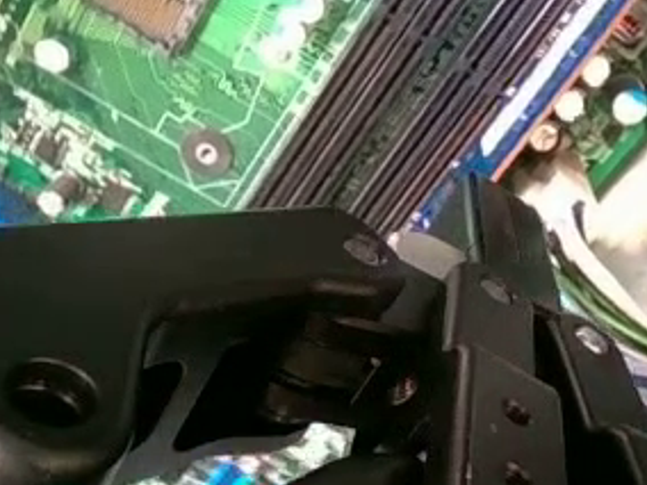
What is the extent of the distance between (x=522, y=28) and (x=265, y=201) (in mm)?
70

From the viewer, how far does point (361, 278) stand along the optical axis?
0.108m

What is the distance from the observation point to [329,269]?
10.5cm

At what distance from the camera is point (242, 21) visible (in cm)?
19.8

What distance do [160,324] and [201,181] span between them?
0.132 metres

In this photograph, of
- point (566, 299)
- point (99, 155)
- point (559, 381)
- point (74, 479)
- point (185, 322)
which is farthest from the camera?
point (99, 155)

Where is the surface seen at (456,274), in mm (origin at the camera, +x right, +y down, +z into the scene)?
(18, 4, 122)

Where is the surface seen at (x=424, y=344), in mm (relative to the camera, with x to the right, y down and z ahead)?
(12, 13, 109)

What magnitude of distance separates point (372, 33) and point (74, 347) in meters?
0.127

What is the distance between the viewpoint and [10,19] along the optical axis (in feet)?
0.668

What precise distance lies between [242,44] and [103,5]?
0.096 ft

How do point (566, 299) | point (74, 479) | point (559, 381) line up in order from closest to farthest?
point (74, 479) → point (559, 381) → point (566, 299)

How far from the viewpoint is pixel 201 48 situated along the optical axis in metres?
0.202

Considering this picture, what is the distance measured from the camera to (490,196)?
149mm

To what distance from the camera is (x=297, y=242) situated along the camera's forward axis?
4.22 inches

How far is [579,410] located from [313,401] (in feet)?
0.104

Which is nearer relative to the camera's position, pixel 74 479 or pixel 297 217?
pixel 74 479

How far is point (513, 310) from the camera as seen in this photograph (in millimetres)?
119

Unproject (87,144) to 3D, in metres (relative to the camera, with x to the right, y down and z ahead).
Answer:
(-0.053, -0.022, 0.216)

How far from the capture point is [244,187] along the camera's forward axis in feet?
0.710

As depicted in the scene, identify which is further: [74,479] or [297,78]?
[297,78]

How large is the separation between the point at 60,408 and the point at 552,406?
50mm

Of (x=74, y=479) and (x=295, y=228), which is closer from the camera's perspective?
(x=74, y=479)
